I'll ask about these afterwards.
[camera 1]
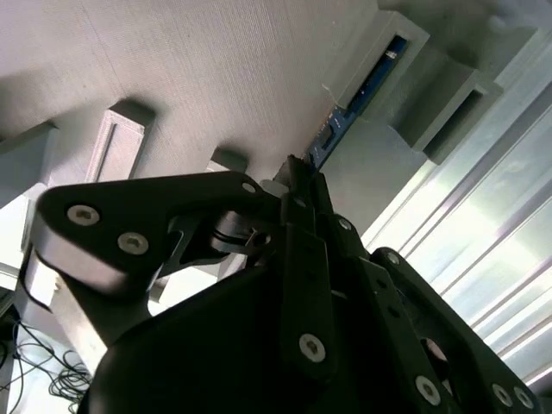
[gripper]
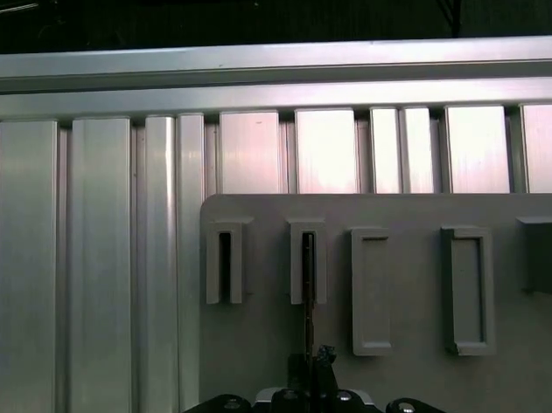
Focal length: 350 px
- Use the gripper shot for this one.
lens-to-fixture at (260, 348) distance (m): 0.168
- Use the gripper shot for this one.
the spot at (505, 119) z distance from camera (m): 0.184
